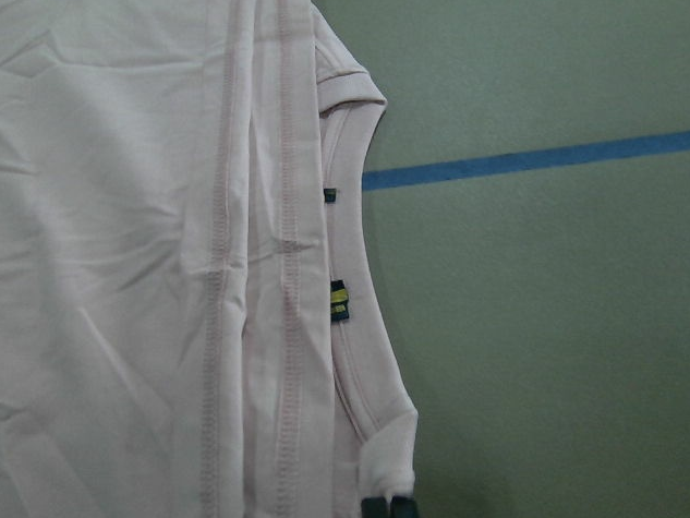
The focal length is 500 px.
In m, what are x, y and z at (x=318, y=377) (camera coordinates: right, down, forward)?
(-0.010, 0.045, 0.189)

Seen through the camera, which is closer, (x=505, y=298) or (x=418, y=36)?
(x=505, y=298)

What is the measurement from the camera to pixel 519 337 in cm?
19.5

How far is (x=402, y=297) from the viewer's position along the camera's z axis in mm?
205

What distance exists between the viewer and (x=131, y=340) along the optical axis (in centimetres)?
20.3

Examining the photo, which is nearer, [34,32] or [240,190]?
[240,190]

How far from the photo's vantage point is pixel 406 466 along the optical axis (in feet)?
0.521

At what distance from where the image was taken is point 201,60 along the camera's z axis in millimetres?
268

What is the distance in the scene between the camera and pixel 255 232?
21.9cm

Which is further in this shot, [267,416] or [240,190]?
[240,190]

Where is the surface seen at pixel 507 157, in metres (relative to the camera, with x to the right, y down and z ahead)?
(0.074, -0.046, 0.230)

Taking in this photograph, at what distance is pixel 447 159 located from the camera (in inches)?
9.11

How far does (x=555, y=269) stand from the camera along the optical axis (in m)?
0.205

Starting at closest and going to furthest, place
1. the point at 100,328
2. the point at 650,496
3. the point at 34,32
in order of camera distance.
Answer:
the point at 650,496, the point at 100,328, the point at 34,32

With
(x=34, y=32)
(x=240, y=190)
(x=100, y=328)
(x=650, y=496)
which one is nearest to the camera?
(x=650, y=496)

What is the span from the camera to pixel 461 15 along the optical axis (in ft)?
0.884

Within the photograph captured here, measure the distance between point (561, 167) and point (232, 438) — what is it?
179mm

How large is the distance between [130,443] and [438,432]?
11.3cm

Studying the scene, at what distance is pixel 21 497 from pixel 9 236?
0.373ft

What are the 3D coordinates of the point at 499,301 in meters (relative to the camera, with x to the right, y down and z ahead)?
(0.062, 0.017, 0.201)

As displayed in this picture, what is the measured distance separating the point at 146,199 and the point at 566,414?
0.196 metres

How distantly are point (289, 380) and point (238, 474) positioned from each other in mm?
37

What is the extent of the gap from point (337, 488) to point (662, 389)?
0.122 metres
